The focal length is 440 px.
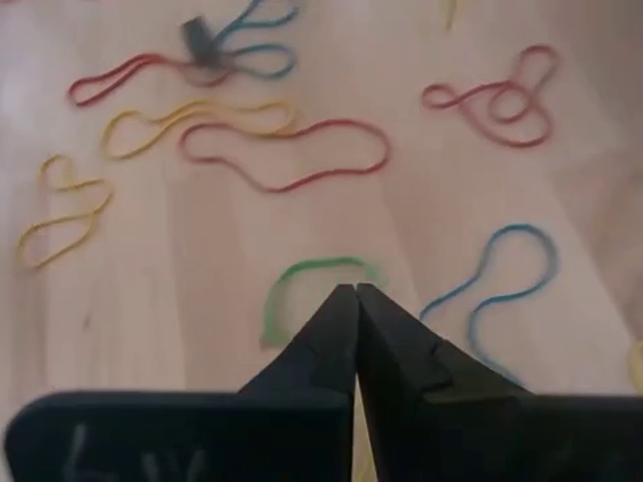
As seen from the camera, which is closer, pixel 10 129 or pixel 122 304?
pixel 122 304

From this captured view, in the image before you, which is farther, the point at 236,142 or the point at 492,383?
the point at 236,142

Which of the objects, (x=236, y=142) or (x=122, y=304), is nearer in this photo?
(x=122, y=304)

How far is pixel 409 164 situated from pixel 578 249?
104 mm

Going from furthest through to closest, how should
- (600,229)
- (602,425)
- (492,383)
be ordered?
(600,229), (492,383), (602,425)

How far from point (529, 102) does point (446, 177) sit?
7.2 centimetres

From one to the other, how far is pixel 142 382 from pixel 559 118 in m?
0.292

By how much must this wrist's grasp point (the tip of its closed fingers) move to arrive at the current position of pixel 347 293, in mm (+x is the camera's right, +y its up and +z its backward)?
(-2, 6, 10)

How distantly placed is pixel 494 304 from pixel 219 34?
0.284 m

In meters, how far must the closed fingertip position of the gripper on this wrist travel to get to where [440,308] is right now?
0.138

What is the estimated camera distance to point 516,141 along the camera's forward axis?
0.859ft

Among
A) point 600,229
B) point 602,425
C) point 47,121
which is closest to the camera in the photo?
point 602,425

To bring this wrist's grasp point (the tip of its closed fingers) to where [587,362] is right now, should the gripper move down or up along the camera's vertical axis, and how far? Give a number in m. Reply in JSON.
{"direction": "down", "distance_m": 0.041}

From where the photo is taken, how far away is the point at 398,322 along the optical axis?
0.083 m

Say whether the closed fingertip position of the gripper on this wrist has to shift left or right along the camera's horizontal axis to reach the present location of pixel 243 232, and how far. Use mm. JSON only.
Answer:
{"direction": "left", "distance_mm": 57}

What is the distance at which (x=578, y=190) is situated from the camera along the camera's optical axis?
0.244 meters

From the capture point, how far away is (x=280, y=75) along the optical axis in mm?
314

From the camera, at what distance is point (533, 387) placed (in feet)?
0.697

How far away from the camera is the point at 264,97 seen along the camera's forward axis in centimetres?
30.9

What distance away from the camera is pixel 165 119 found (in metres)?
0.319

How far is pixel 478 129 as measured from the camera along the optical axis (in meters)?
0.269

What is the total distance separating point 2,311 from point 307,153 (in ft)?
0.758

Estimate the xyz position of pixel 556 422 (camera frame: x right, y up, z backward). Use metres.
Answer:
(0.019, -0.014, -0.035)

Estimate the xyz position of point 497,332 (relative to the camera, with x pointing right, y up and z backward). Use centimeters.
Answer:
(9.0, -4.7, -22.4)

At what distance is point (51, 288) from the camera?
0.284 metres

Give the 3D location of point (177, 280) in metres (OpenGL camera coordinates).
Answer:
(-0.090, -0.025, -0.269)

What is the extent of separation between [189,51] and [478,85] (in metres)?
0.213
